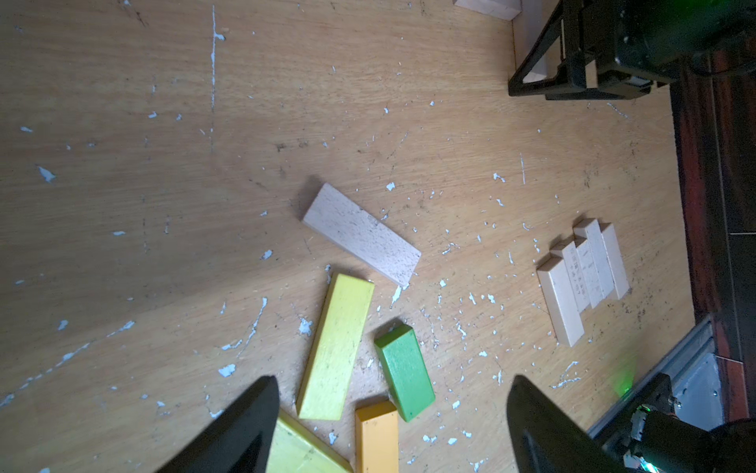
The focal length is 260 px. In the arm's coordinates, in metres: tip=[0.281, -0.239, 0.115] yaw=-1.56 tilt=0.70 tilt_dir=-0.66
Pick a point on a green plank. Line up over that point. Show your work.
Green plank: pixel (404, 373)
Where the gripper would land: (322, 328)
Gap right in the picture: about 0.062 m
Gap up in the picture: about -0.038 m
Picture right, in the arm's axes = (cos(yaw), sin(yaw)) = (cos(-1.56), sin(-1.56)) = (0.011, -1.000)
Picture up, in the arm's axes = (-sin(yaw), cos(yaw)) = (1.000, 0.011)
Move = gap right * picture right + gap up * picture up = 0.062 * (0.011, -1.000) + (-0.038) * (1.000, 0.011) = (-0.037, -0.062) m
Goal = tip + move = (0.281, -0.239) + (-0.037, -0.062) = (0.244, -0.301) m
Length of the move = sqrt((-0.037)^2 + (-0.062)^2) = 0.072 m
Lined up already (within 0.02 m)? 0.072 >= 0.02, so no
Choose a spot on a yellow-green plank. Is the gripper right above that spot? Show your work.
Yellow-green plank: pixel (335, 347)
Where the gripper would land: (322, 328)
Gap right in the picture: about 0.009 m
Gap up in the picture: about -0.013 m
Picture right, in the arm's axes = (cos(yaw), sin(yaw)) = (cos(-1.56), sin(-1.56)) = (0.011, -1.000)
Picture up, in the arm's axes = (-sin(yaw), cos(yaw)) = (1.000, 0.011)
Move = gap right * picture right + gap up * picture up = 0.009 * (0.011, -1.000) + (-0.013) * (1.000, 0.011) = (-0.013, -0.009) m
Goal = tip + move = (0.281, -0.239) + (-0.013, -0.009) = (0.268, -0.248) m
Length of the move = sqrt((-0.013)^2 + (-0.009)^2) = 0.016 m
Lined up (within 0.02 m)? 0.016 < 0.02, so yes
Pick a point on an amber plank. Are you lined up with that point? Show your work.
Amber plank: pixel (377, 438)
Where the gripper would land: (322, 328)
Gap right in the picture: about 0.040 m
Gap up in the picture: about -0.077 m
Picture right, in the arm's axes = (cos(yaw), sin(yaw)) = (cos(-1.56), sin(-1.56)) = (0.011, -1.000)
Picture up, in the arm's axes = (-sin(yaw), cos(yaw)) = (1.000, 0.011)
Move = gap right * picture right + gap up * picture up = 0.040 * (0.011, -1.000) + (-0.077) * (1.000, 0.011) = (-0.077, -0.041) m
Goal = tip + move = (0.281, -0.239) + (-0.077, -0.041) = (0.204, -0.280) m
Length of the move = sqrt((-0.077)^2 + (-0.041)^2) = 0.087 m
Lined up (within 0.02 m)? 0.087 >= 0.02, so no
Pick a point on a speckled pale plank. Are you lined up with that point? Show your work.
Speckled pale plank: pixel (363, 233)
Where the gripper would land: (322, 328)
Gap right in the picture: about 0.028 m
Gap up in the picture: about 0.060 m
Picture right, in the arm's axes = (cos(yaw), sin(yaw)) = (cos(-1.56), sin(-1.56)) = (0.011, -1.000)
Picture up, in the arm's axes = (-sin(yaw), cos(yaw)) = (1.000, 0.011)
Move = gap right * picture right + gap up * picture up = 0.028 * (0.011, -1.000) + 0.060 * (1.000, 0.011) = (0.060, -0.027) m
Goal = tip + move = (0.281, -0.239) + (0.060, -0.027) = (0.341, -0.266) m
Length of the move = sqrt(0.060^2 + (-0.027)^2) = 0.066 m
Lined up (within 0.02 m)? 0.066 >= 0.02, so no
